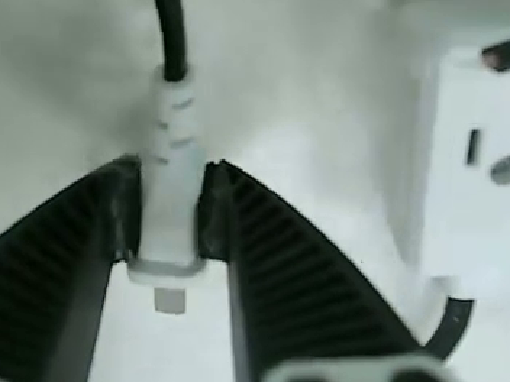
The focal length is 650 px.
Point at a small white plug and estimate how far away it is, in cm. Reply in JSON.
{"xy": [167, 264], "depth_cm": 11.9}
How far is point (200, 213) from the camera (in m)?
0.120
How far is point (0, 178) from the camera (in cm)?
12.8
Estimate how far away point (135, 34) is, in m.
0.115
